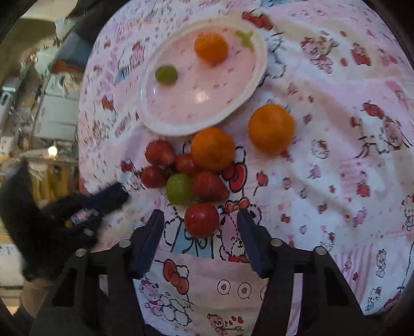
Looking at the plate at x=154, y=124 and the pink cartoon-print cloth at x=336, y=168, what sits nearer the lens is the pink cartoon-print cloth.
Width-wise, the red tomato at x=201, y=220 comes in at 3.2 centimetres.
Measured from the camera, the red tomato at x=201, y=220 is 13.4 centimetres away.
